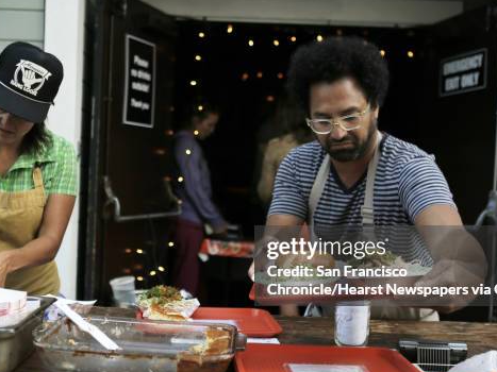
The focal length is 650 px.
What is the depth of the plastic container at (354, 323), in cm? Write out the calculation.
Opposite edges: (352, 301), (352, 346)
Physical span ≈ 13.6 cm
Span in pixels = 346 − 301 = 45 px
Depth = focal length × physical span ÷ span in pixels = 650 × 13.6 ÷ 45 = 196.4 cm
